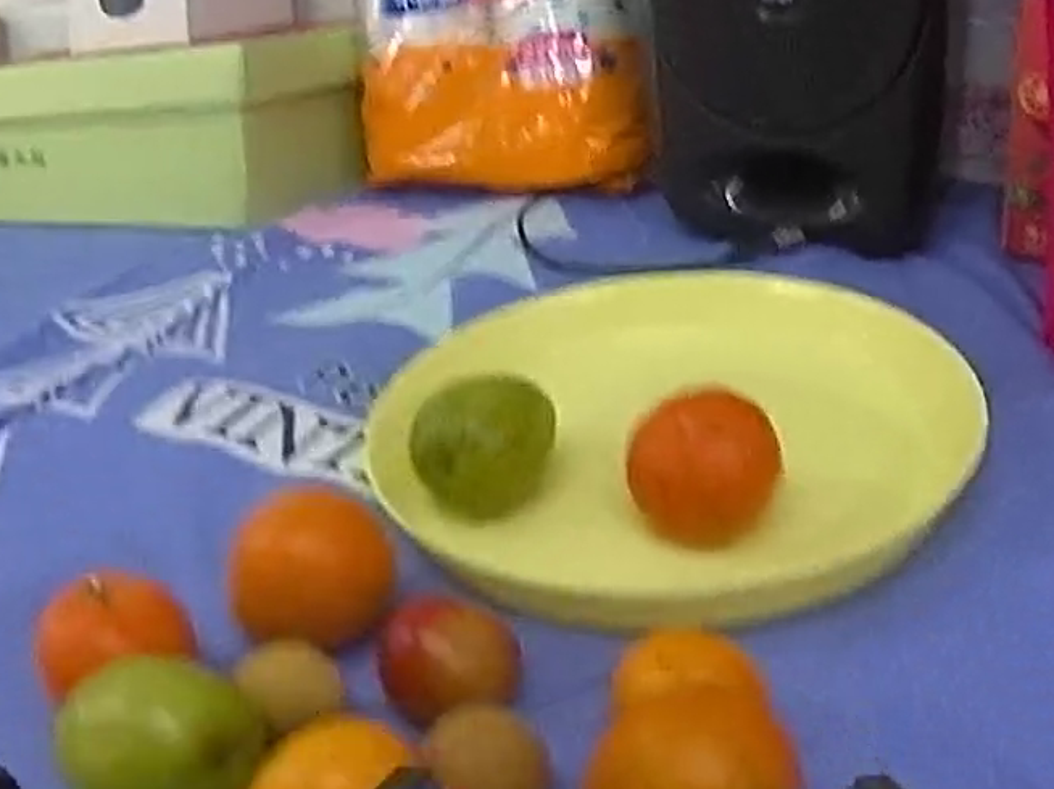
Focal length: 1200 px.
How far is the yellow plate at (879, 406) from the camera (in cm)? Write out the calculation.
True size ≈ 17.7 cm
Edges: (370, 468), (986, 435)
Apparent size = √((986 - 370)² + (468 - 435)²) = 617 px
Depth = focal length × true size / apparent size = 1200 × 17.7 / 617 = 34.4 cm
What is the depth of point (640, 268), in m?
0.48
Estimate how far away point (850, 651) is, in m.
0.28
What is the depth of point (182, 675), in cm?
23.4
